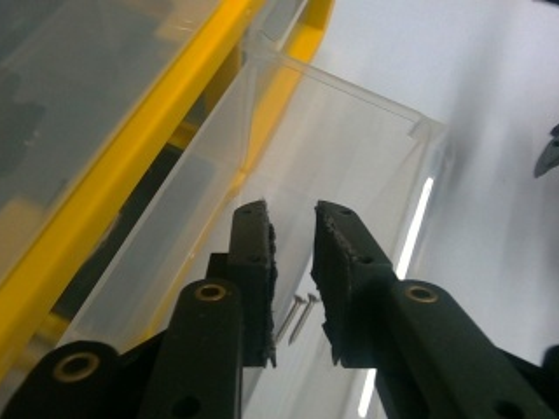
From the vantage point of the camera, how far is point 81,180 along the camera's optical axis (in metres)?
0.09

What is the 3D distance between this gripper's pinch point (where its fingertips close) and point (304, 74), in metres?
0.06

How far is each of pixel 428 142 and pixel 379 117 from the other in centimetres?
2.1

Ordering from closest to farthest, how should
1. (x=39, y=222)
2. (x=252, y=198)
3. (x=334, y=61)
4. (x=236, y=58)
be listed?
(x=39, y=222) → (x=236, y=58) → (x=252, y=198) → (x=334, y=61)

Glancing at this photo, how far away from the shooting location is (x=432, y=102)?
28.3cm

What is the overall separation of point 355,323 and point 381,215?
17.0 cm

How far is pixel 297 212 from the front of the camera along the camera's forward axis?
0.23 meters

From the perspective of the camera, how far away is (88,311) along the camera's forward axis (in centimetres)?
8.9

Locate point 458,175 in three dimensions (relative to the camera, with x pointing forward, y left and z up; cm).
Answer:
(25.8, -11.9, 2.3)

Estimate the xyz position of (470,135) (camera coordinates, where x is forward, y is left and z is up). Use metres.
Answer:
(0.274, -0.135, 0.052)

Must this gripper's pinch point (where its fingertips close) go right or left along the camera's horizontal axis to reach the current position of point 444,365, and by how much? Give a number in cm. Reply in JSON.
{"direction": "right", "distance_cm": 2.0}

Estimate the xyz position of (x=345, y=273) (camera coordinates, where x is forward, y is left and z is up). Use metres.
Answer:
(0.077, -0.013, -0.013)

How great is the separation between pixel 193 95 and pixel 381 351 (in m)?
0.09

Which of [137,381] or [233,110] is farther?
[233,110]

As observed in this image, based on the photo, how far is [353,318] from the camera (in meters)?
0.08

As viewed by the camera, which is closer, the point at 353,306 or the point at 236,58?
the point at 353,306

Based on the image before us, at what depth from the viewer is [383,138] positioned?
5.86 inches

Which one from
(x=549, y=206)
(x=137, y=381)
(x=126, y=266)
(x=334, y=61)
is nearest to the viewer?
(x=137, y=381)

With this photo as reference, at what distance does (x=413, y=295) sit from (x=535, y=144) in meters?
0.27

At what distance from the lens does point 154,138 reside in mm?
101

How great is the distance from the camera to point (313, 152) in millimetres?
253

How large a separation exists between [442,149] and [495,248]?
7.4 cm

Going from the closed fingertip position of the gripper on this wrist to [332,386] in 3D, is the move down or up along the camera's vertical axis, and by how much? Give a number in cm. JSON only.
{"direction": "down", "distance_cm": 8.2}

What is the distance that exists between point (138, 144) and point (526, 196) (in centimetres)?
25.6

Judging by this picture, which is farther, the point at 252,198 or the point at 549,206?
the point at 549,206

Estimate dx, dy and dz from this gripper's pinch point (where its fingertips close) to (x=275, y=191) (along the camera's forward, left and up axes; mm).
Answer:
(123, 6, 19)

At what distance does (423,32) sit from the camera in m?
0.32
